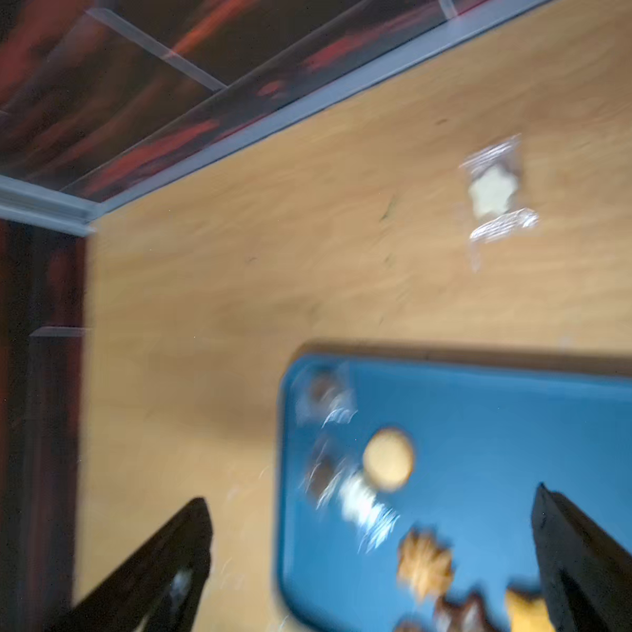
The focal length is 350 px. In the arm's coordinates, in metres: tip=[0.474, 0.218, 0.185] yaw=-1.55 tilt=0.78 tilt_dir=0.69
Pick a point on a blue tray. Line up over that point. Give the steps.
Blue tray: at (620, 444)
Where the gripper would land: (501, 422)
Error right in the picture: about 0.066 m
Error up in the picture: about -0.005 m
Picture right, in the arm's axes = (cos(yaw), sin(yaw)) = (cos(-1.55), sin(-1.55)) = (0.021, -1.000)
Picture up, in the arm's axes = (-sin(yaw), cos(yaw)) = (1.000, 0.021)
Move = error right * picture right + error up * picture up = 0.066 * (0.021, -1.000) + (-0.005) * (1.000, 0.021) = (-0.004, -0.066) m
New position = tip + move = (0.474, 0.218) + (-0.004, -0.066) = (0.470, 0.152) m
Distance to move = sqrt((-0.004)^2 + (-0.066)^2) = 0.066 m
Lined up already (within 0.02 m)? 0.066 >= 0.02, so no
